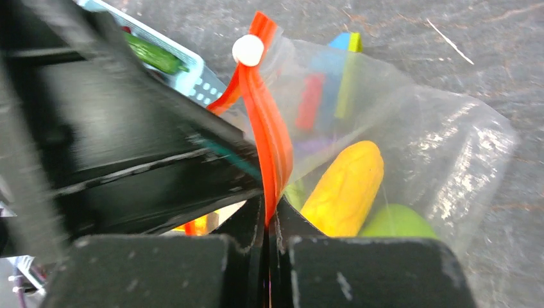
Checking the surface at 527,188 against the surface at 339,61, the one with less depth is the surface at 527,188.
Relative to the camera, the surface at 510,147 sits at a depth of 24.9 centimetres.
The distance from the camera to the surface at 70,68 is 8.2 centimetres.
Relative to the camera, the surface at 165,183 sits at a depth of 10.0 centimetres.
